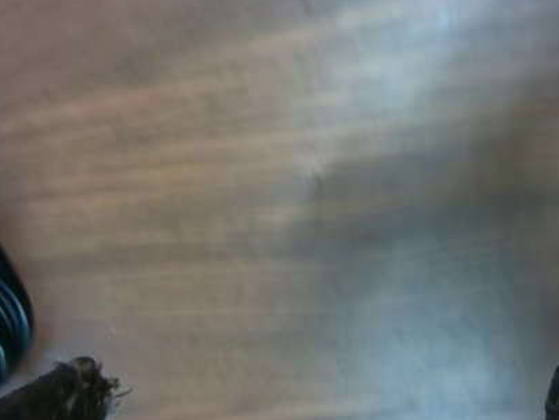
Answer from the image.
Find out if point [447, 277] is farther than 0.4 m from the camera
no
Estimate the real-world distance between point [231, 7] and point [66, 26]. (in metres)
0.079 m
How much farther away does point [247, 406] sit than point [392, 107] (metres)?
0.067 m
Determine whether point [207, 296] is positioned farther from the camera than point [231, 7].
yes
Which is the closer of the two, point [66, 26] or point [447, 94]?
point [447, 94]
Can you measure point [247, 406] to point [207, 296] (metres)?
0.063 m
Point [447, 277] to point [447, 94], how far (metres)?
0.070 m
